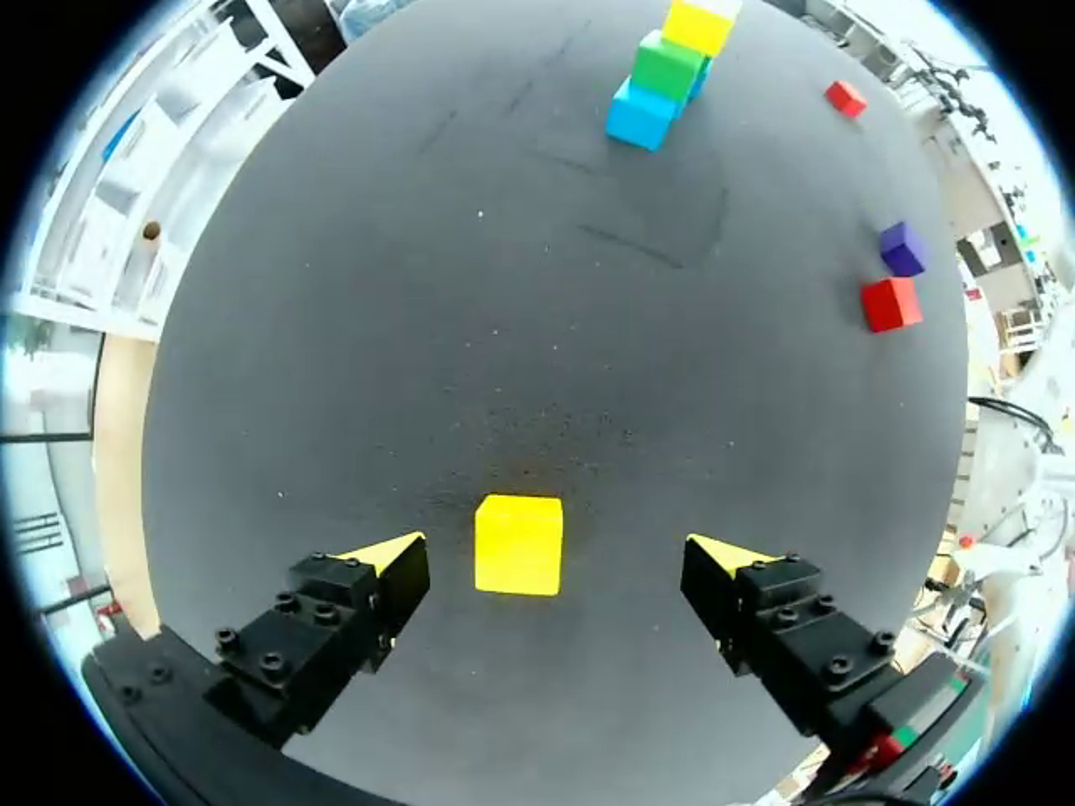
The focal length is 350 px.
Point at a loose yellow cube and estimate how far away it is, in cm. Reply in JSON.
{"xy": [516, 544], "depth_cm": 11.2}
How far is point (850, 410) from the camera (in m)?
0.148
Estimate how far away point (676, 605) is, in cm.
14.2
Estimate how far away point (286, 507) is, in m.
0.138
